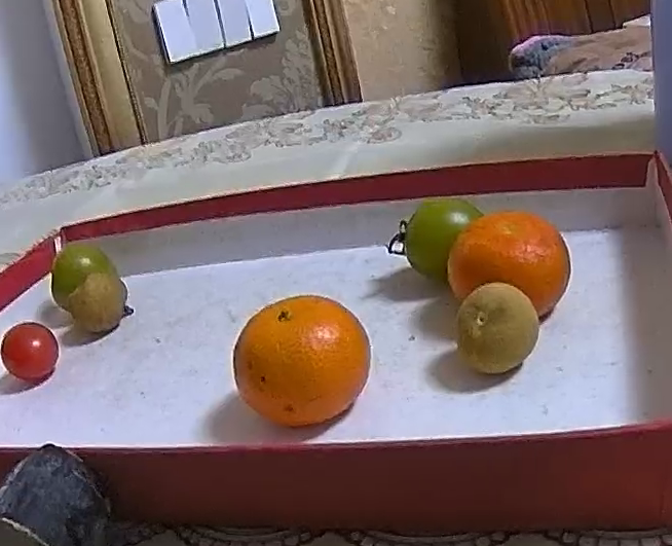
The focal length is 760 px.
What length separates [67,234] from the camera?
40.6 centimetres

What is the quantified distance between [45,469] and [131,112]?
2.878ft

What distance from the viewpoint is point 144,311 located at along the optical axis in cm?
35.9

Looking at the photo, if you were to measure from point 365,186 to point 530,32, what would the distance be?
0.94m

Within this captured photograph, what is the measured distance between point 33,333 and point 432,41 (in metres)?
1.06

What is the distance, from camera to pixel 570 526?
0.562ft

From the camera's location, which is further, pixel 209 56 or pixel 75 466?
pixel 209 56

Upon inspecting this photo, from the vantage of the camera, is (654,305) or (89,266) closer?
(654,305)

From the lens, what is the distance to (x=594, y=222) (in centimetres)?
31.9

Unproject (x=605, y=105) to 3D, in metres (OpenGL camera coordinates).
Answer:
(0.190, 0.126, -0.524)

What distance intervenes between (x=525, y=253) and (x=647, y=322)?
4.9cm

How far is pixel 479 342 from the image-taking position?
23.2 centimetres

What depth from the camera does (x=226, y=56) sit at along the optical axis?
3.488ft

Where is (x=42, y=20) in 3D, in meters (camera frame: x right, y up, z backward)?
(-0.427, 0.367, -1.005)

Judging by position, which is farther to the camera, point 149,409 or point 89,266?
point 89,266

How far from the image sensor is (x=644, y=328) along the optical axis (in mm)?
244

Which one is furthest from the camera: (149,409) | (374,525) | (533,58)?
(533,58)

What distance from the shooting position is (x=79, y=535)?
7.43 inches

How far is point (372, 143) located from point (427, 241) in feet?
0.84

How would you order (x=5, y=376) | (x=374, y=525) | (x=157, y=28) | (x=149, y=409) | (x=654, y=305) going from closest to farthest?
(x=374, y=525)
(x=654, y=305)
(x=149, y=409)
(x=5, y=376)
(x=157, y=28)

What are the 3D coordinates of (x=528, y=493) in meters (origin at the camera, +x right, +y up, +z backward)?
(0.044, -0.050, -0.168)

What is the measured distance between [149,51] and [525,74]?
557mm

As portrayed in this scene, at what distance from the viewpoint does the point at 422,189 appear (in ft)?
1.13
